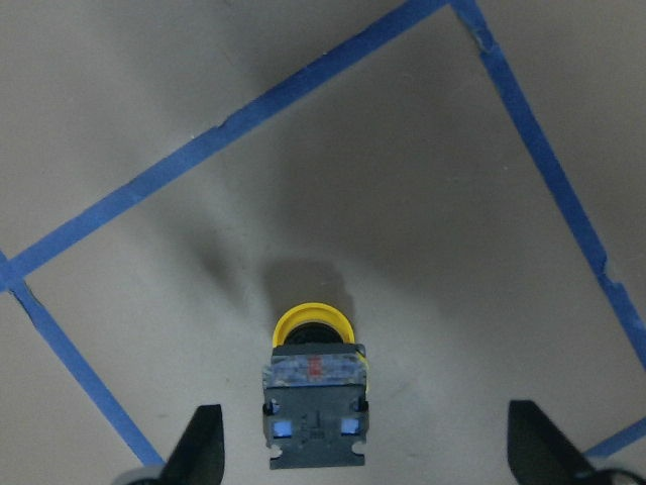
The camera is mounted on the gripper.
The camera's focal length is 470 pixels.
Is it a move to the right to line the TCP up with the button at column 313, row 390? Return a boolean.
False
